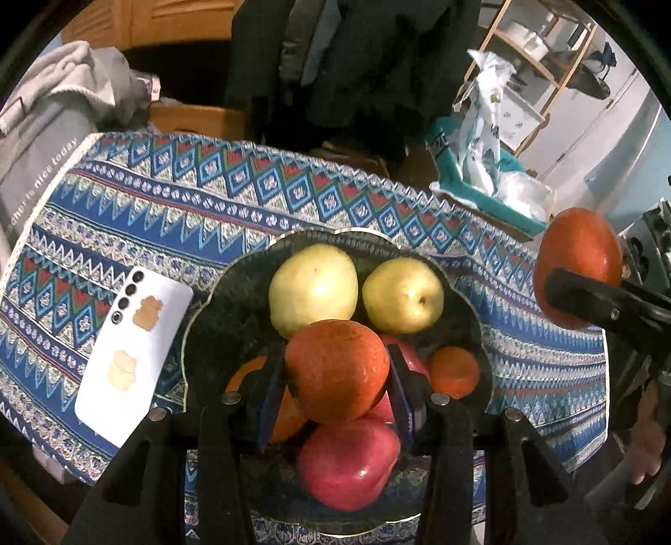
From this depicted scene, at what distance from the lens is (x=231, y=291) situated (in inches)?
7.45

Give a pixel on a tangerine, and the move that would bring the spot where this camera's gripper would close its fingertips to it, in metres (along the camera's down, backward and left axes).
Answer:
[453,371], offset (0.034, -0.045, -0.093)

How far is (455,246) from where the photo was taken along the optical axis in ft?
0.938

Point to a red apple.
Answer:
(347, 461)

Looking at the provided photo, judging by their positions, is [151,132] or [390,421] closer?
[390,421]

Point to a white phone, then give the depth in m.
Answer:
(134, 356), 0.158 m

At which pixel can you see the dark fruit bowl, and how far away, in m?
(218,310), 0.186 m

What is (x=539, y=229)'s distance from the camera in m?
0.500

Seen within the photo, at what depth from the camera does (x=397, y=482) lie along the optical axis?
17.2cm

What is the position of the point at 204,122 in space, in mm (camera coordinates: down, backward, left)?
(-440, -538, 355)

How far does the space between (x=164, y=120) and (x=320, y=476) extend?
2.818 feet

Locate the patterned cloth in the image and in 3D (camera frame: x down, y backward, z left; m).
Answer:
[209, 201], at (-0.086, -0.240, 0.131)

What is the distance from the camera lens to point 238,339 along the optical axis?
200 mm

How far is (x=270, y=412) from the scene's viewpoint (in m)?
0.078

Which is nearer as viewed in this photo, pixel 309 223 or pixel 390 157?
pixel 309 223

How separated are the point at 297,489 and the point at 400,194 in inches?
13.04

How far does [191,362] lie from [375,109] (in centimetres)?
57.7

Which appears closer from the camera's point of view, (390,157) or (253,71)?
(253,71)

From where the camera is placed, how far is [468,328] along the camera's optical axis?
206 mm

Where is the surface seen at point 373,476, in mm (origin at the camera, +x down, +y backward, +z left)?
(115, -120, -23)

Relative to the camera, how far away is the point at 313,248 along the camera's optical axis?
0.193 metres

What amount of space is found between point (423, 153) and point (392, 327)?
49.2cm
